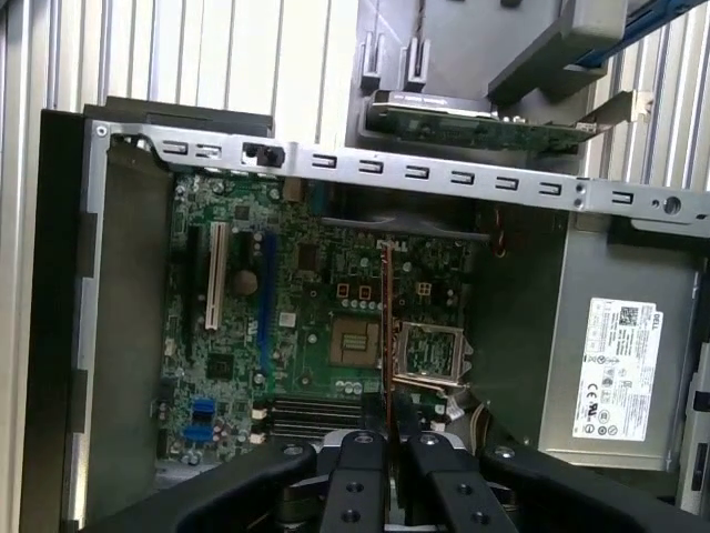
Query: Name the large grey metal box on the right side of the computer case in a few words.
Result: a computer power supply
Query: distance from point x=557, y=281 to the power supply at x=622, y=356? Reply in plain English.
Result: Best guess: 56 mm.
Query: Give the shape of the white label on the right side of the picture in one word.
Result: rectangular
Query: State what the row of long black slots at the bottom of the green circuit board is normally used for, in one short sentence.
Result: They hold memory modules for the computer.
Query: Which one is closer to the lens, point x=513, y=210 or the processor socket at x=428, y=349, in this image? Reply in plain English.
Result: I'd say point x=513, y=210.
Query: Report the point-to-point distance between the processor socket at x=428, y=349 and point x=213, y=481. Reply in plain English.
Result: About 298 mm.
